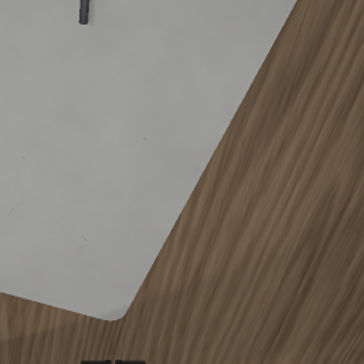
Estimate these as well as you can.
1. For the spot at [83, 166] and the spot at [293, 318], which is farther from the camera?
spot at [293, 318]
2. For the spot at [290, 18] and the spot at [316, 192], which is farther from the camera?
spot at [316, 192]
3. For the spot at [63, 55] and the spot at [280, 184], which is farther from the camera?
spot at [280, 184]
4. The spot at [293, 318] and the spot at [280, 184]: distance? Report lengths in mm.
145
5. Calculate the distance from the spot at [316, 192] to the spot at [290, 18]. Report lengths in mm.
134
